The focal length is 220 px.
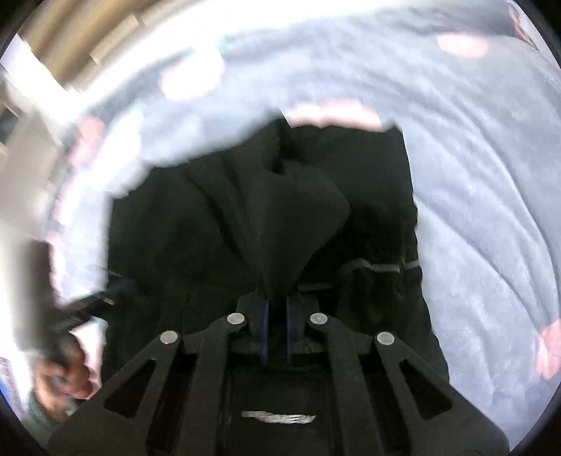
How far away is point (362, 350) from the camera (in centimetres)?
6.4

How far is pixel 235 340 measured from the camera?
0.072m

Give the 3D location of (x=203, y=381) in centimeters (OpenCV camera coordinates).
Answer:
(-2.2, 4.5, 4.8)

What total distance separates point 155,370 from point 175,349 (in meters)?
0.012

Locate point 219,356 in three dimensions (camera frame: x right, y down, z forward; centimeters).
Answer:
(-1.9, 4.3, 5.9)

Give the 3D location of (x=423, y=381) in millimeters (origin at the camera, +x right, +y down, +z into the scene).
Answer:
(47, 50, 43)

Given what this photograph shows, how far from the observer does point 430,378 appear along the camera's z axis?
4.3 centimetres

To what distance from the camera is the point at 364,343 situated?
0.220ft

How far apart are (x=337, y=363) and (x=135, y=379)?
0.066 meters

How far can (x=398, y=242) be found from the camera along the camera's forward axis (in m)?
0.141

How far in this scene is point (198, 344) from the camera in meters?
0.067

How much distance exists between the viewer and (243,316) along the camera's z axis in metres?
0.081

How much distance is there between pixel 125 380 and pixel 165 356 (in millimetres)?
18

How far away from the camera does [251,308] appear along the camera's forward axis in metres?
0.090

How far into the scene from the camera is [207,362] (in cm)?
5.6
